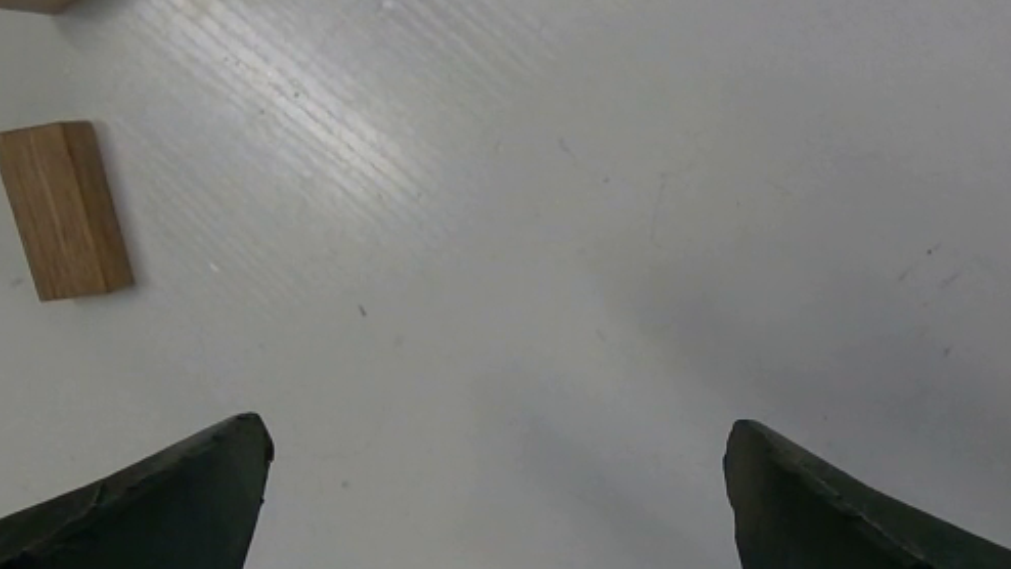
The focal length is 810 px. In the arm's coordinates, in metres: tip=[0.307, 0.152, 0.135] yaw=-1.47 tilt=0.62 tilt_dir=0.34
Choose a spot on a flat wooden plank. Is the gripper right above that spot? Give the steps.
Flat wooden plank: pixel (62, 207)
Going straight down, the gripper lands at: (573, 293)
Gap right in the picture ≈ -0.174 m
Gap up in the picture ≈ 0.027 m
Picture right, in the arm's axes = (cos(yaw), sin(yaw)) = (cos(-1.47), sin(-1.47)) = (0.101, -0.995)
Picture up, in the arm's axes = (-sin(yaw), cos(yaw)) = (0.995, 0.101)
Move = gap right × picture right + gap up × picture up = -0.174 × (0.101, -0.995) + 0.027 × (0.995, 0.101) = (0.009, 0.176) m
New position = tip + move = (0.307, 0.152) + (0.009, 0.176) = (0.316, 0.328) m
Distance to move = √(0.009² + 0.176²) = 0.176 m
Lined up (within 0.02 m)? 0.176 ≥ 0.02, so no
